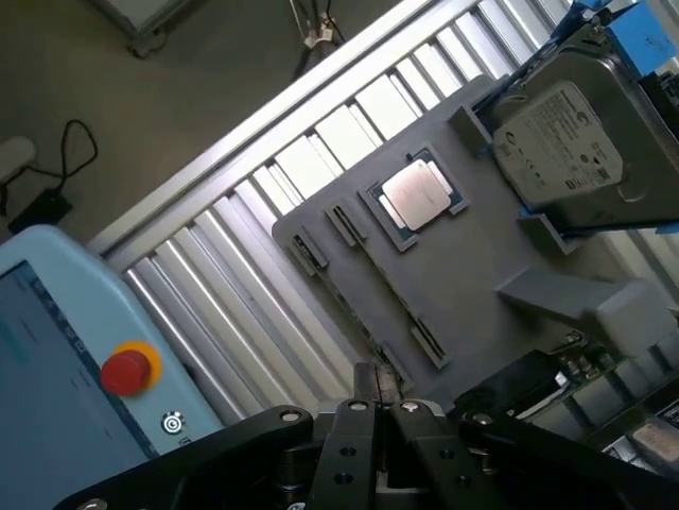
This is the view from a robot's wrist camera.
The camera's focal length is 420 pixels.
Sorting the red stop button at (125, 371) and the processor chip at (418, 193) by pixel x in ascending order, which comes first, the processor chip at (418, 193) or the red stop button at (125, 371)?
The red stop button
Tap the red stop button at (125, 371) on its side farthest from the processor chip at (418, 193). Does it scoot right or left as the camera sees it?
Right
